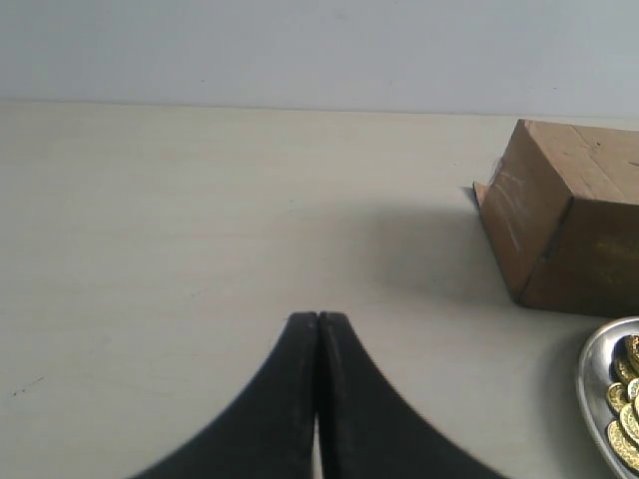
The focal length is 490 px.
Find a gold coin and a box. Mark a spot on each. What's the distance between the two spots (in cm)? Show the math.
Gold coin: at (615, 441), depth ~ 29.8 cm
Box: at (560, 200), depth ~ 35.6 cm
Difference in the image plane ~ 14.8 cm
Depth difference = 35.6 - 29.8 = 5.8 cm
Total distance = sqrt(difference in the image plane**2 + depth difference**2) = sqrt(14.8**2 + 5.8**2) = 15.9 cm
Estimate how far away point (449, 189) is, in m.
0.55
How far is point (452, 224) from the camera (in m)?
0.49
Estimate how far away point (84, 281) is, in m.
0.38
